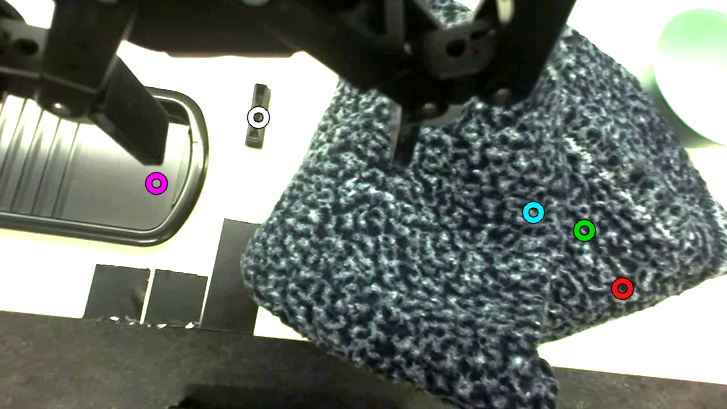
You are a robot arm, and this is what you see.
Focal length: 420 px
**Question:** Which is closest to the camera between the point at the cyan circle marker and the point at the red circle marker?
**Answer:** point at the cyan circle marker

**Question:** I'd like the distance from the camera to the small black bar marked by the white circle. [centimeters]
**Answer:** 41.8

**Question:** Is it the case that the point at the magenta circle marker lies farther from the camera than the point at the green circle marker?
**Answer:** Yes.

